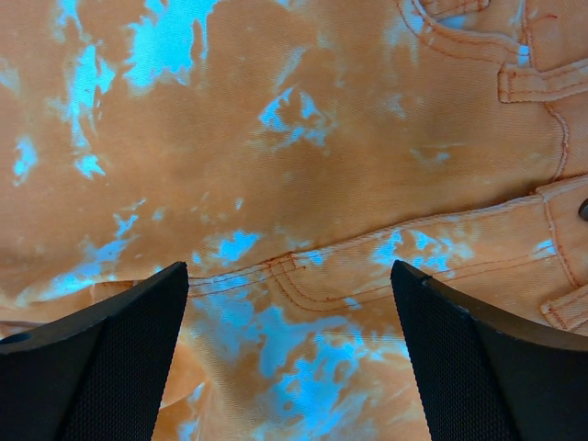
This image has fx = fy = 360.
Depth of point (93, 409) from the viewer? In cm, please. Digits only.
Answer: 8.0
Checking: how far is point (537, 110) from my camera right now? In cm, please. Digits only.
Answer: 15.1
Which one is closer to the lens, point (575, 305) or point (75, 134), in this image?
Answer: point (575, 305)
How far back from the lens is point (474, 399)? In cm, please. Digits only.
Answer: 8.3
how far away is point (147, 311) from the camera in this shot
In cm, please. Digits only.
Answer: 10.9
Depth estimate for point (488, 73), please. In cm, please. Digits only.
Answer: 15.1
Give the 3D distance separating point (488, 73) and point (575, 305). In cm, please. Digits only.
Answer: 11.3
